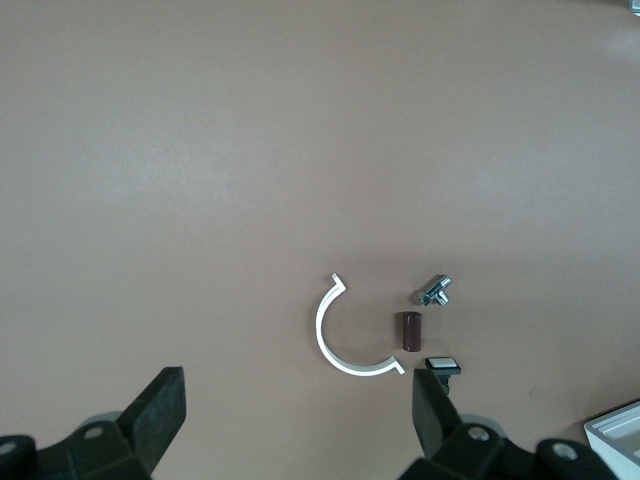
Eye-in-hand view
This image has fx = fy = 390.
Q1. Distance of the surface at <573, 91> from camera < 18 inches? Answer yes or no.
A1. No

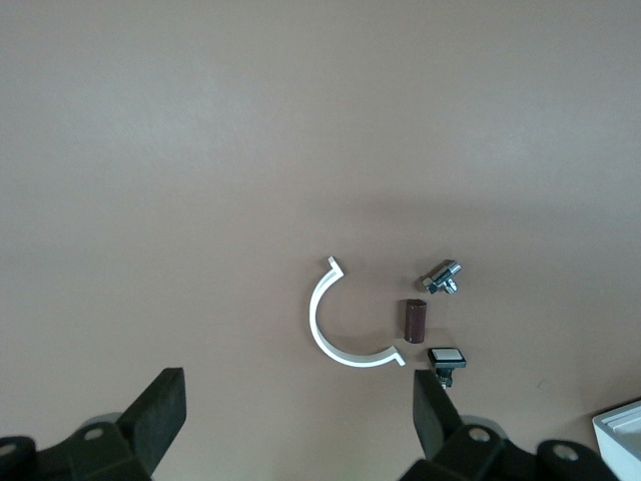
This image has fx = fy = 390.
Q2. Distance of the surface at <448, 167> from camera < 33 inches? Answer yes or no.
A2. Yes

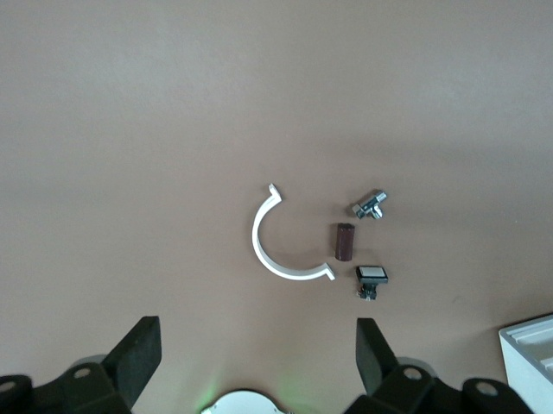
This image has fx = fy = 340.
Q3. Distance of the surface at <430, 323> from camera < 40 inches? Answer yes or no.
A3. Yes

